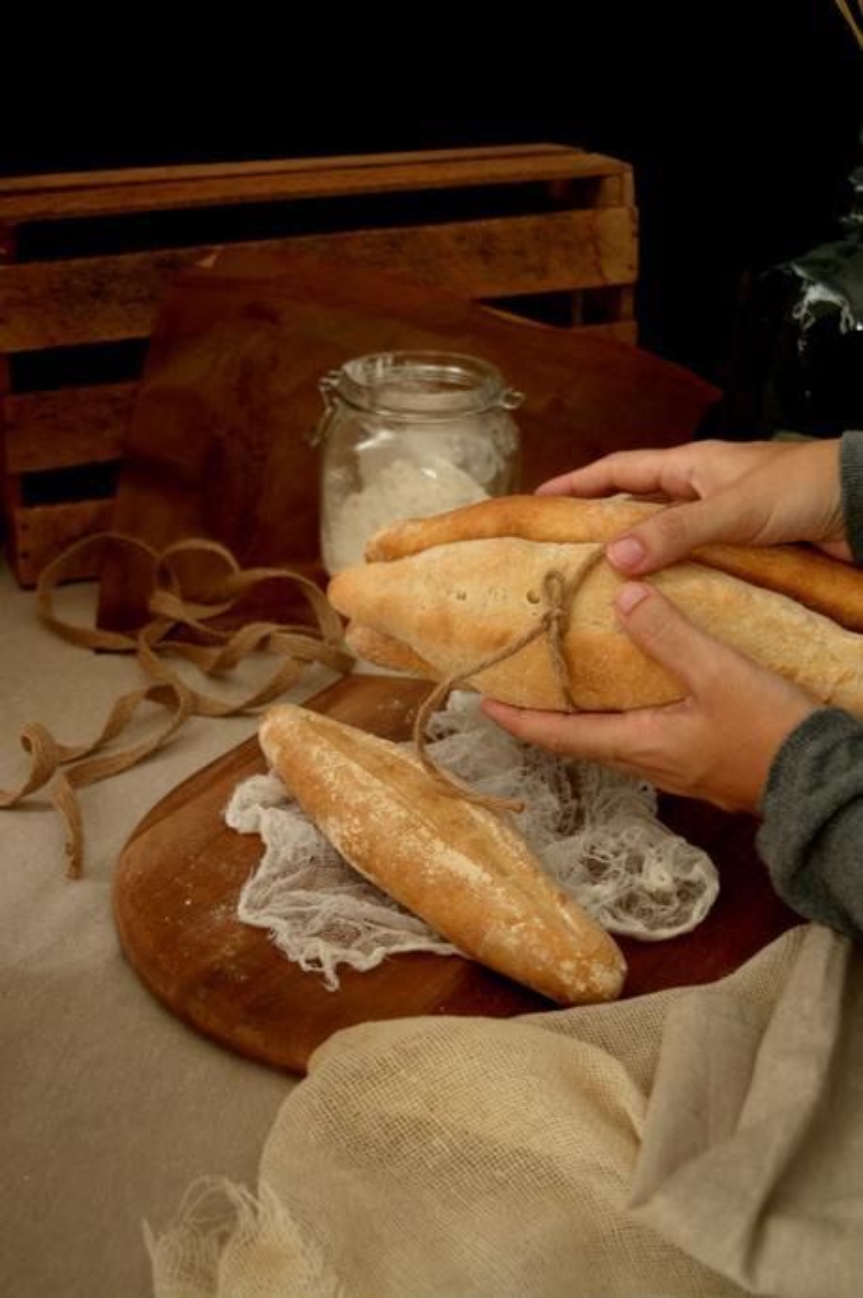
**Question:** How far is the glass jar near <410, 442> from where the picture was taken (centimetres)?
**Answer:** ~155.7 centimetres

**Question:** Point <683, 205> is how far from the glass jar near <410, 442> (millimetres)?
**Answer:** ~464 millimetres

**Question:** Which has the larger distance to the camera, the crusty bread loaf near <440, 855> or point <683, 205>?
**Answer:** Point <683, 205>

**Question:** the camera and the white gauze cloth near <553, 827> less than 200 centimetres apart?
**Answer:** Yes

